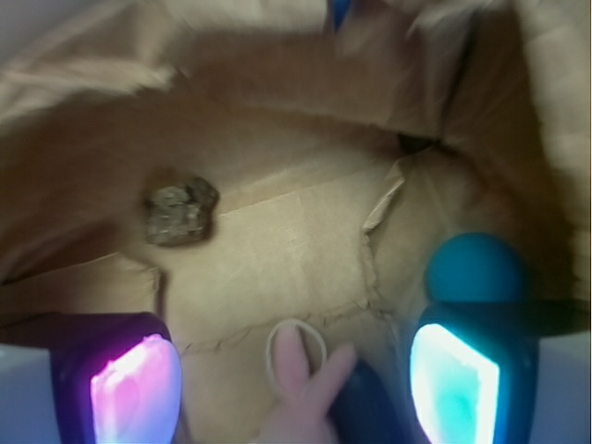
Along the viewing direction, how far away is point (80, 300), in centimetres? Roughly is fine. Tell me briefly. About 15 centimeters.
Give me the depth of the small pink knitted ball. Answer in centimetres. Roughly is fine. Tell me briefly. I don't see a small pink knitted ball.
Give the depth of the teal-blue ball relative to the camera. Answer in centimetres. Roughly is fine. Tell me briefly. Roughly 12 centimeters from the viewpoint.
